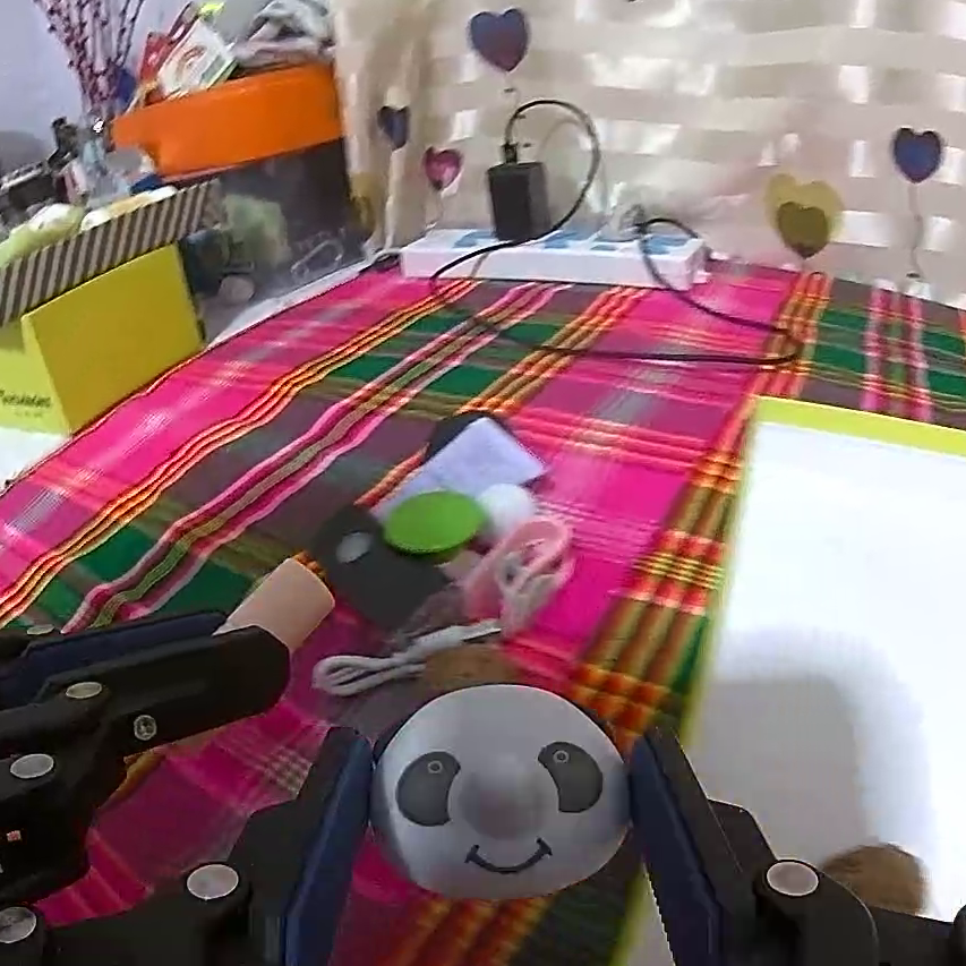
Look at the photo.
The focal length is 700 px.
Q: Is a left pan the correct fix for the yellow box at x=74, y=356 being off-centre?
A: Yes
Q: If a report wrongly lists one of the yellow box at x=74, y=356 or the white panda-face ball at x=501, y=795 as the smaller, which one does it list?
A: The yellow box
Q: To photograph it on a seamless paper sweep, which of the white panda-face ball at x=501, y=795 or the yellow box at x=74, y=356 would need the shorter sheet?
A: The white panda-face ball
